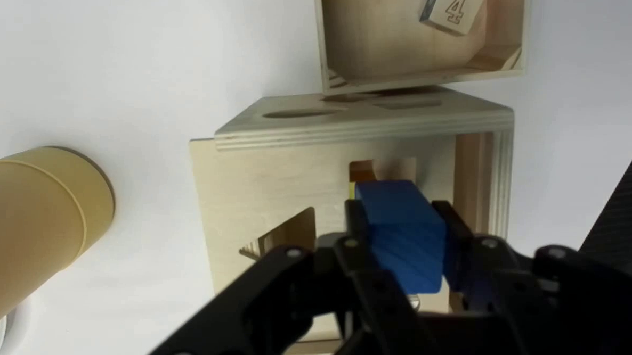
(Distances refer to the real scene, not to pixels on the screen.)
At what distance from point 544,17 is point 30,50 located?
39.5 centimetres

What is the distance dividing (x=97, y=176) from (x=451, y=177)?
28.2 centimetres

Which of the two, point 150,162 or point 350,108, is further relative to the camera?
point 150,162

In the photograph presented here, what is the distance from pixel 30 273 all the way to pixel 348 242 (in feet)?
0.767

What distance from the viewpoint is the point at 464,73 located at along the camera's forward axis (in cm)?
25.5

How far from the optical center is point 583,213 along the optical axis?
1.135 feet

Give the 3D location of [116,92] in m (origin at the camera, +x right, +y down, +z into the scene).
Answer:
(-0.160, -0.069, 0.319)

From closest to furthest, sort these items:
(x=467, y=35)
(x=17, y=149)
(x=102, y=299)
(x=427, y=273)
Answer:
(x=427, y=273) < (x=467, y=35) < (x=17, y=149) < (x=102, y=299)

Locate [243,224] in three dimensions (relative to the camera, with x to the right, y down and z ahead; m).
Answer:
(-0.039, 0.025, 0.210)

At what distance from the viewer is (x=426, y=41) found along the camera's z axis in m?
0.301

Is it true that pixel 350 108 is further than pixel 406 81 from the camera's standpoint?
No

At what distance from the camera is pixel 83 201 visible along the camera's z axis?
0.992 ft

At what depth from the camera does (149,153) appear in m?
0.335

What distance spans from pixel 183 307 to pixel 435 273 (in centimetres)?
31.0

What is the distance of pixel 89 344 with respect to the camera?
0.399 metres

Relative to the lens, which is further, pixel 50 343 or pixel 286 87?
pixel 50 343

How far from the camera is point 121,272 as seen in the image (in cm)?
37.2

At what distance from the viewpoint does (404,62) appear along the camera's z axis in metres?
0.306

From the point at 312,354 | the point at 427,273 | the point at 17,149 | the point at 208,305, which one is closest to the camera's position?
the point at 208,305

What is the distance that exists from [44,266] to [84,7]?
19.1 centimetres

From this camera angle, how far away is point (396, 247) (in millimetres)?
143

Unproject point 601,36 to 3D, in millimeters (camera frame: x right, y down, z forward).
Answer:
(220, -108, 299)

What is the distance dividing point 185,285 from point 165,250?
40 millimetres
